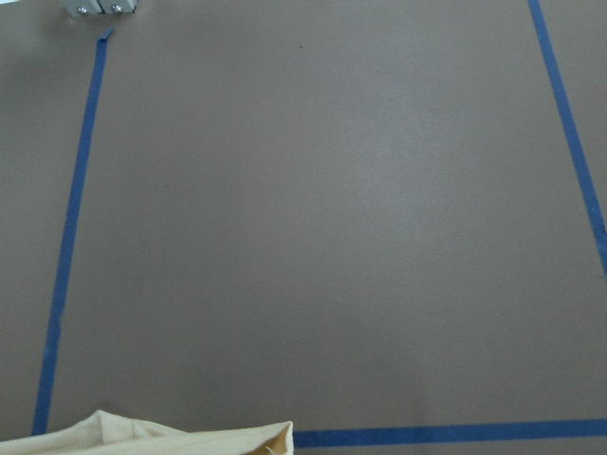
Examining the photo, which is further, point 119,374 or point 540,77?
point 540,77

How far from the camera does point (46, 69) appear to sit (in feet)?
1.321

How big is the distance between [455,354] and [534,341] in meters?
0.054

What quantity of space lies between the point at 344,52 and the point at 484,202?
0.180 m

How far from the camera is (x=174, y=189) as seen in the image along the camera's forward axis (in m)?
0.349

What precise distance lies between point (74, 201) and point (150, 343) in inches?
5.30

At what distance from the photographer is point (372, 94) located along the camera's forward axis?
374mm

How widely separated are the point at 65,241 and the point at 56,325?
0.065 metres

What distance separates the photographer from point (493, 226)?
32.4 centimetres

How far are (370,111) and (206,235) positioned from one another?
0.169 meters

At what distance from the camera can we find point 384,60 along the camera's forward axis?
1.269 feet

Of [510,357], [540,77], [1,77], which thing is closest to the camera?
[510,357]

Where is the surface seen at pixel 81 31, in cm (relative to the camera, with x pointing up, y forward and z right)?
(18.6, 41.7, -21.3)

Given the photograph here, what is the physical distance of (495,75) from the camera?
37.4 centimetres

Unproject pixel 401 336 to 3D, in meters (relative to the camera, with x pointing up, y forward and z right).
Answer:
(-0.076, 0.298, 0.066)

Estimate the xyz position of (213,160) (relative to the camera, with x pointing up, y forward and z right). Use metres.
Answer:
(0.053, 0.357, -0.074)

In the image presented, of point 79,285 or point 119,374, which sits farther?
point 79,285

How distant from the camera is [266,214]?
1.105 feet

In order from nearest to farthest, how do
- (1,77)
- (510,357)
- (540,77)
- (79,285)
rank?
(510,357)
(79,285)
(540,77)
(1,77)

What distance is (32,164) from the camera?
365 mm

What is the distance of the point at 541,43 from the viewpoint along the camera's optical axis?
1.262 ft

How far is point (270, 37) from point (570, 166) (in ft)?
0.907
